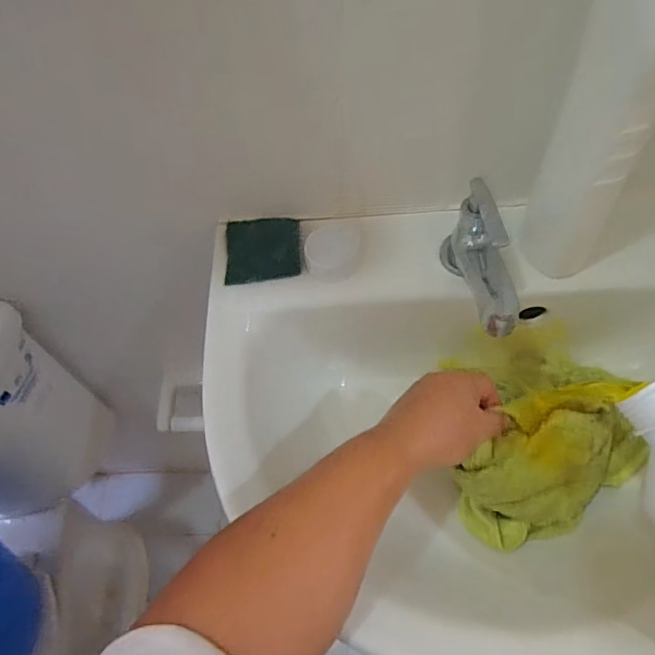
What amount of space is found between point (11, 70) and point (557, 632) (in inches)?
30.00

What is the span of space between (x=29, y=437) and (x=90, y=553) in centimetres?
60.9

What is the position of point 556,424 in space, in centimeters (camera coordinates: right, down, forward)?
(18.6, 7.9, 41.1)

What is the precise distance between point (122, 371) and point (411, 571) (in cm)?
57.3

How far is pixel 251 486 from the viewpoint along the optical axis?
39.5 cm

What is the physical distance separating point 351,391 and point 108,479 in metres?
0.923

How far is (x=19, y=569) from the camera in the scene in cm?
72.9

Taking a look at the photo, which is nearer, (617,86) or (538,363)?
(617,86)

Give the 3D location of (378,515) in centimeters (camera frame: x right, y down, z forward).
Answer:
(3.2, 11.9, 32.1)

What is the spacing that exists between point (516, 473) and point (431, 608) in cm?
12.0

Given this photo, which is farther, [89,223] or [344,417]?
[89,223]

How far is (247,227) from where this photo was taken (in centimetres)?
49.4

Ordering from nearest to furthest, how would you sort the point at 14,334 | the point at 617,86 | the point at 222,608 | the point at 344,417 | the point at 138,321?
1. the point at 222,608
2. the point at 617,86
3. the point at 344,417
4. the point at 14,334
5. the point at 138,321

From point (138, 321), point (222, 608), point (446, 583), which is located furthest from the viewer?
point (138, 321)

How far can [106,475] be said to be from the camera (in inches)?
46.93

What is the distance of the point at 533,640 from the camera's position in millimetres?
340

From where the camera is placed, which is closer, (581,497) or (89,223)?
(581,497)

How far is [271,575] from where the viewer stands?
27.4 cm

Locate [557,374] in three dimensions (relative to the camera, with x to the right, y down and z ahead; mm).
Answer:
(221, 45, 487)

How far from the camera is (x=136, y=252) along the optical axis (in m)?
0.697

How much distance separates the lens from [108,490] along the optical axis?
47.11 inches

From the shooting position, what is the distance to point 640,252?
47.9 cm

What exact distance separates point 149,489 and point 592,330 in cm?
112.4
